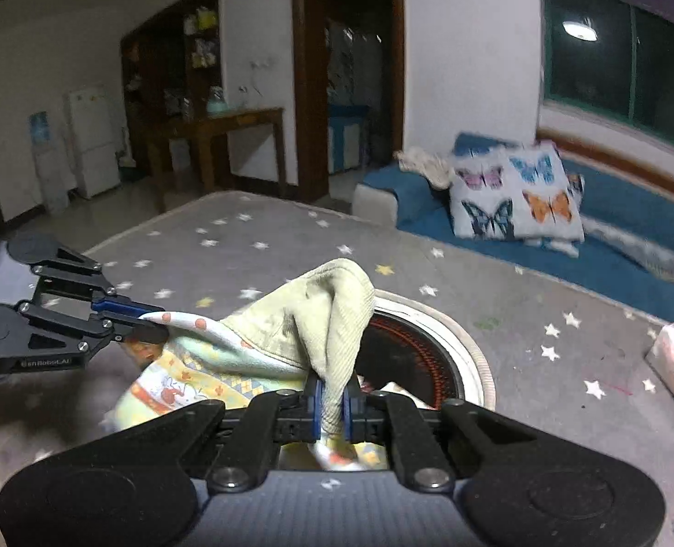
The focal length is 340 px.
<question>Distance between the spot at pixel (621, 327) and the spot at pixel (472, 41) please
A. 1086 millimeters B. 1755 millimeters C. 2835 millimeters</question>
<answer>B</answer>
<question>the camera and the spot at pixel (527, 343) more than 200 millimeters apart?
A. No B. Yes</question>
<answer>B</answer>
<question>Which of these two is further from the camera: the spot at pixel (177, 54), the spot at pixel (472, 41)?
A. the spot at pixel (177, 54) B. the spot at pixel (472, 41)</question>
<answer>A</answer>
